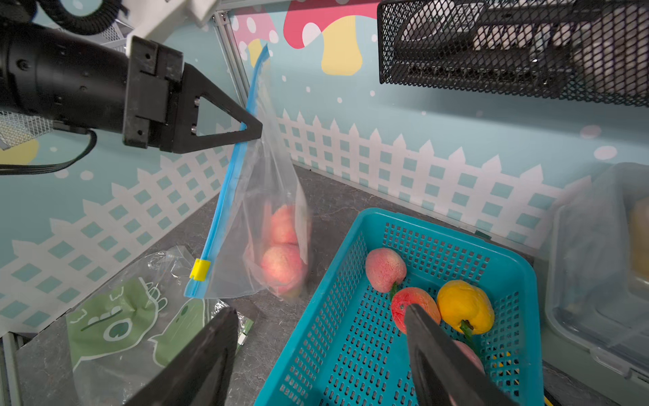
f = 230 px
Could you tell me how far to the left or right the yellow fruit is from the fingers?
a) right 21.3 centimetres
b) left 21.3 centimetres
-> a) right 21.3 centimetres
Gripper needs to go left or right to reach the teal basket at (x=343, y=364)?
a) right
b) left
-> a) right
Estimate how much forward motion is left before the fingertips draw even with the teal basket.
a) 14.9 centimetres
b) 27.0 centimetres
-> a) 14.9 centimetres
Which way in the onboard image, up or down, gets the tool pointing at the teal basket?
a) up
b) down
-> b) down
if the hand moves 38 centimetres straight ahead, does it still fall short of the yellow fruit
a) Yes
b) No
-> b) No
